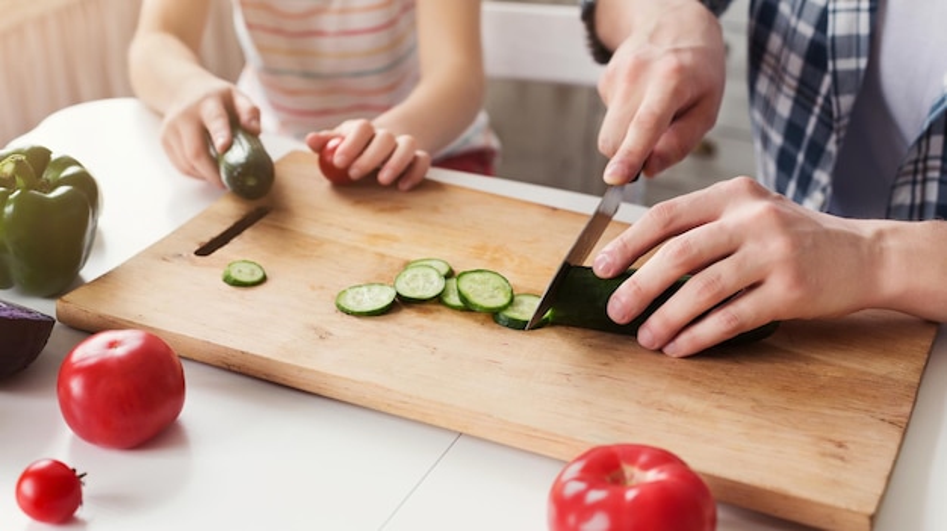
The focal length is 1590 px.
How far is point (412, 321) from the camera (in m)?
0.997
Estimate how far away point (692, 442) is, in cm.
89.1
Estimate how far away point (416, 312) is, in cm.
100.7
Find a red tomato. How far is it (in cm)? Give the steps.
Location: (120, 388)
Endpoints: (59, 404), (183, 371)
Apparent size = sqrt((183 - 59)^2 + (404 - 371)^2) = 128 px
True size ≈ 7.2 cm
Depth = focal length * true size / apparent size = 1590 * 7.2 / 128 = 89.4 cm
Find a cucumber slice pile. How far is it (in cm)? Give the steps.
Location: (444, 291)
Endpoints: (341, 291), (539, 298)
Apparent size = sqrt((539 - 341)^2 + (298 - 291)^2) = 198 px
True size ≈ 12.6 cm
Depth = focal length * true size / apparent size = 1590 * 12.6 / 198 = 101.2 cm
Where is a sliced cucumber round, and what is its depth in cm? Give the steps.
Location: (366, 298)
Endpoints: (336, 303), (397, 295)
Apparent size = sqrt((397 - 336)^2 + (303 - 295)^2) = 62 px
True size ≈ 3.9 cm
Depth = focal length * true size / apparent size = 1590 * 3.9 / 62 = 100.0 cm
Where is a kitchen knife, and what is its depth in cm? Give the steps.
Location: (581, 247)
Endpoints: (527, 329), (622, 185)
Apparent size = sqrt((622 - 527)^2 + (329 - 185)^2) = 173 px
True size ≈ 11.4 cm
Depth = focal length * true size / apparent size = 1590 * 11.4 / 173 = 104.8 cm
